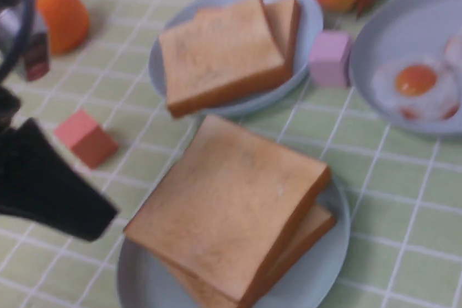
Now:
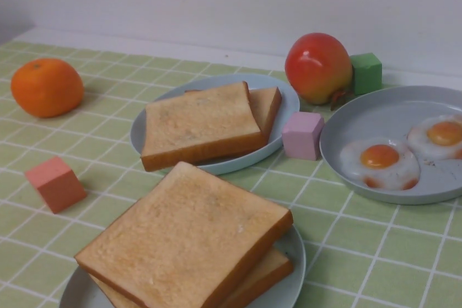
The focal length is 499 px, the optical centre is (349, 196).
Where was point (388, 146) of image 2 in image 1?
[424, 66]
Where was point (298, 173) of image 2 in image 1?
[329, 106]
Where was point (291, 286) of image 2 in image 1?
[337, 242]
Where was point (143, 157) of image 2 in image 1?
[168, 105]
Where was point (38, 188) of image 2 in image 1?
[70, 148]
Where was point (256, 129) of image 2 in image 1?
[279, 59]
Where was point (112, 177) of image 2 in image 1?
[139, 123]
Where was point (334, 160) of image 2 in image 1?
[366, 89]
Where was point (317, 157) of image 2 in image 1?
[348, 85]
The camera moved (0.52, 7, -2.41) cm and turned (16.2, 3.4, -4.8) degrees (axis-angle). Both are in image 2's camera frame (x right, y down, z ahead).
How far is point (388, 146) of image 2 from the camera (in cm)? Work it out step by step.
Same point in image 1: (424, 66)
Lens distortion: small
Corrected for the turn = (424, 66) rotated by (-16.2, -3.4, 4.8) degrees = (396, 215)
Shift in y = 215 − 146 = 69 px
Pixels from centre = 215 − 196 = 19 px
Depth = (focal length × move down − pixels from centre × move ahead) ÷ shift = (499 × 7 − 19 × (-2.41)) ÷ 69 = (3493 − (-45.79)) ÷ 69 = 3538.79 ÷ 69 = 51.3 cm
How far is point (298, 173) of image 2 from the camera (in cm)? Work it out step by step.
Same point in image 1: (329, 106)
Lens distortion: small
Corrected for the turn = (329, 106) rotated by (-16.2, -3.4, 4.8) degrees = (301, 245)
Shift in y = 245 − 173 = 72 px
Pixels from centre = 245 − 196 = 49 px
Depth = (focal length × move down − pixels from centre × move ahead) ÷ shift = (499 × 7 − 49 × (-2.41)) ÷ 72 = (3493 − (-118.09)) ÷ 72 = 3611.09 ÷ 72 = 50.2 cm
